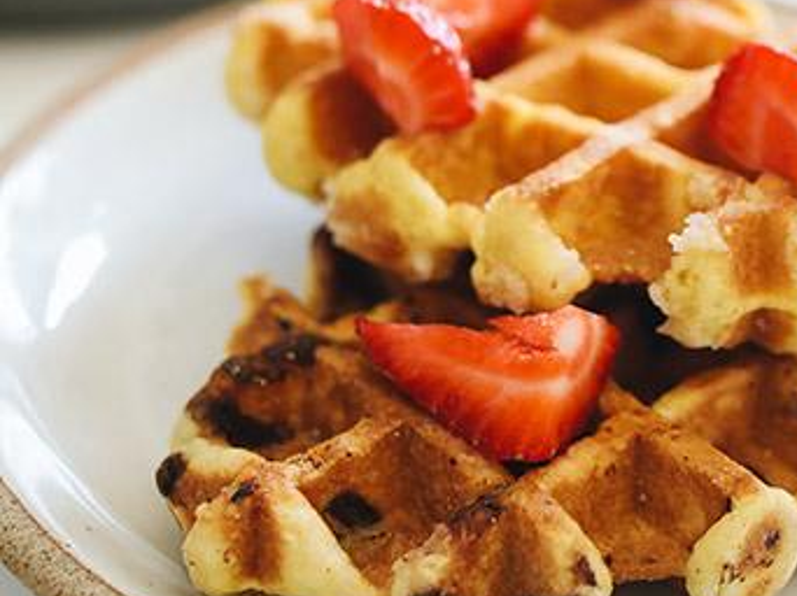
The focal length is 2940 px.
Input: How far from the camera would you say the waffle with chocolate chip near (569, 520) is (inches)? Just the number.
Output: 16.2
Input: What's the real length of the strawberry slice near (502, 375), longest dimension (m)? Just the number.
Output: 0.034
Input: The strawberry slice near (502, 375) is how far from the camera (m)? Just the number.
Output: 0.427
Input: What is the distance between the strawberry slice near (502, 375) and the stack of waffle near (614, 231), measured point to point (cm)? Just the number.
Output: 3.3
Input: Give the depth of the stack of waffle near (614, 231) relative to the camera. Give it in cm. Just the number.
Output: 44.8
